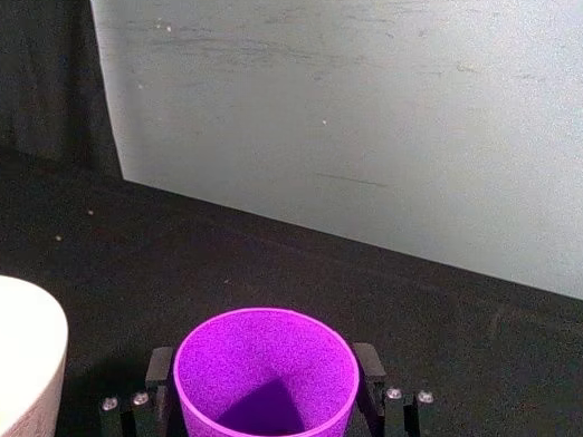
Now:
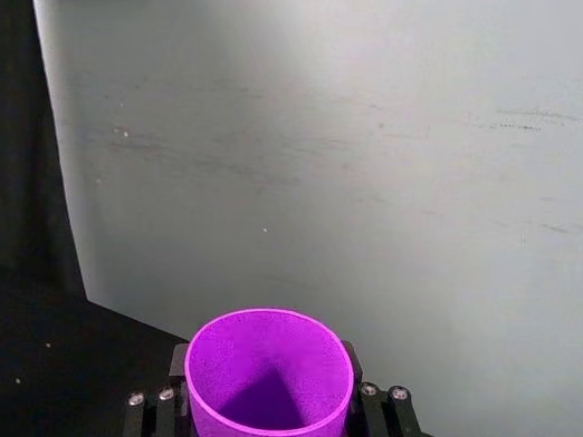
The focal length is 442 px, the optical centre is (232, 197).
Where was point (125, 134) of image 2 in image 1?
[168, 28]
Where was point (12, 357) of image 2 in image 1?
[51, 220]
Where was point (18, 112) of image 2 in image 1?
[55, 7]
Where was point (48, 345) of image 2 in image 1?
[90, 211]
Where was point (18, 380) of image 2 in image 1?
[59, 238]
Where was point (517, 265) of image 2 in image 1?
out of view
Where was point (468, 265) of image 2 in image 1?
[576, 140]
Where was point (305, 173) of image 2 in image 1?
[373, 47]
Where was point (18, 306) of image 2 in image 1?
[58, 183]
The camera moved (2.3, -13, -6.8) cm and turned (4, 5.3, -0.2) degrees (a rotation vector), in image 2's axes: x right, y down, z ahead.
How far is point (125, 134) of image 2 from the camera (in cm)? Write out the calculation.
In image 1: (168, 28)
Lens distortion: small
Corrected for the turn = (168, 28) rotated by (-4, -5.3, 0.2) degrees = (128, 60)
Disparity in y = 60 - 134 = -74 px
Pixels from centre = 60 - 197 = -137 px
Depth = (focal length × move down - pixels from centre × move ahead) / disparity = (442 × (-13) - (-137) × (-6.8)) / (-74) = (-5746 - 931.6) / (-74) = -6677.6 / (-74) = 90.2 cm
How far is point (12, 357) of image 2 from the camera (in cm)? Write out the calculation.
In image 1: (51, 220)
Lens distortion: small
Corrected for the turn = (51, 220) rotated by (-4, -5.3, 0.2) degrees = (0, 252)
Disparity in y = 252 - 357 = -105 px
Pixels from centre = 252 - 197 = 55 px
Depth = (focal length × move down - pixels from centre × move ahead) / disparity = (442 × (-13) - 55 × (-6.8)) / (-105) = (-5746 - (-374)) / (-105) = -5372 / (-105) = 51.2 cm
